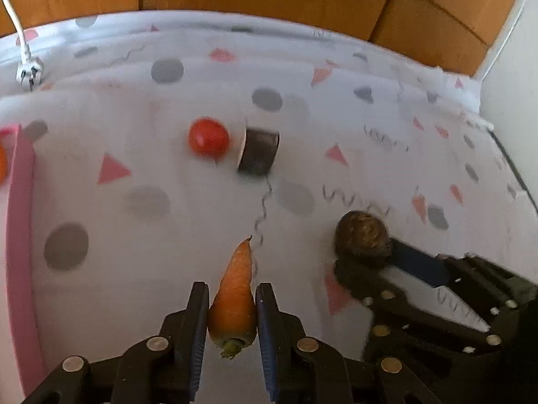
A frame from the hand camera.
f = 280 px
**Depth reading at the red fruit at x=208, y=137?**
186 mm

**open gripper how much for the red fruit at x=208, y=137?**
30 mm

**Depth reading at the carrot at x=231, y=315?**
106 mm

